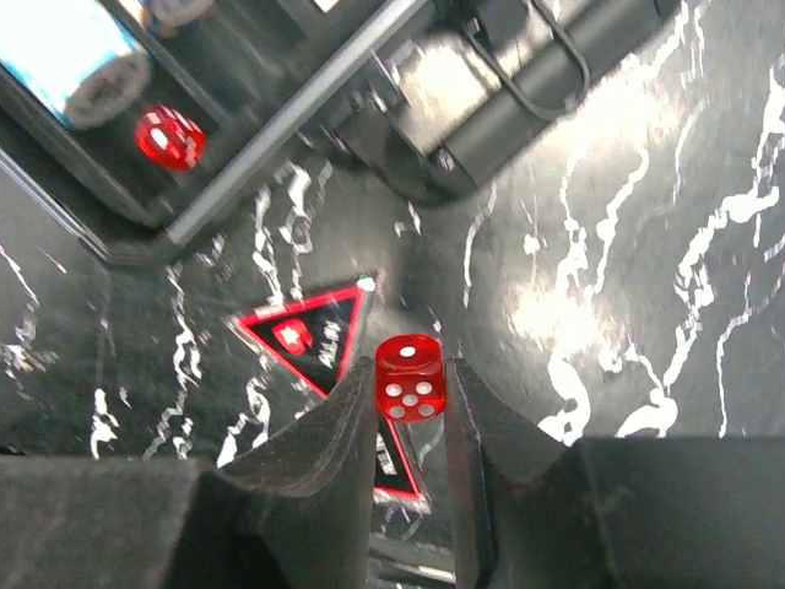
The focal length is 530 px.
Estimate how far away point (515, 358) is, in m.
0.243
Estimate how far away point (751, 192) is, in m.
0.219
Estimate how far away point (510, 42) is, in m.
0.189
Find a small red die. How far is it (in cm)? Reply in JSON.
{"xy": [410, 378], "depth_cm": 14.0}
